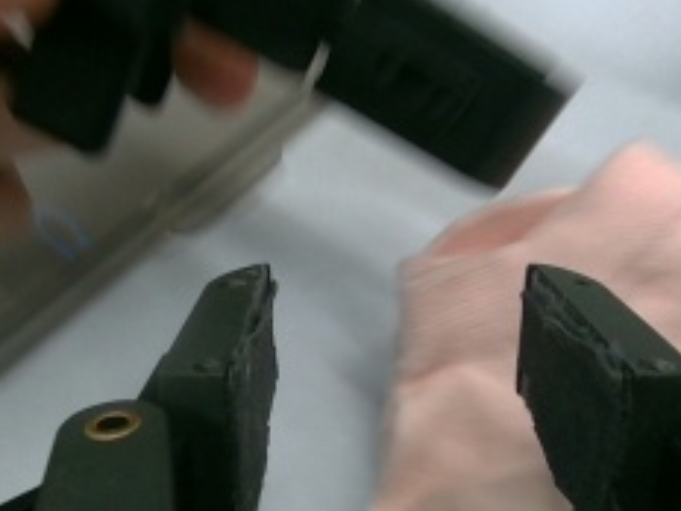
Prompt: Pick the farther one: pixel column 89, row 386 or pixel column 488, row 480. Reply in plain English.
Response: Between pixel column 488, row 480 and pixel column 89, row 386, the one that lies farther from the camera is pixel column 89, row 386.

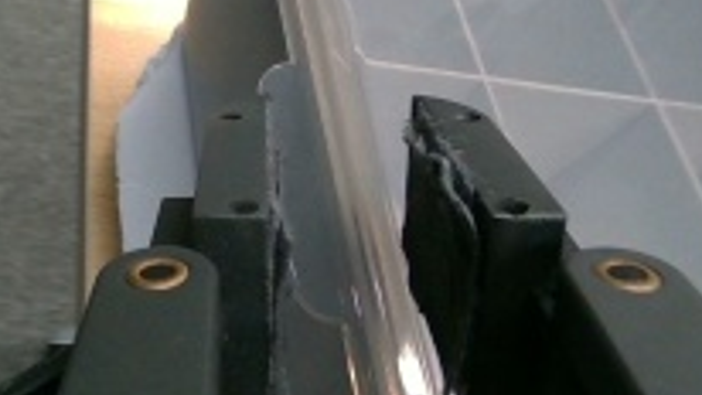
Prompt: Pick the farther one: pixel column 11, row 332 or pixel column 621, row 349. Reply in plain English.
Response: Between pixel column 621, row 349 and pixel column 11, row 332, the one that lies farther from the camera is pixel column 11, row 332.

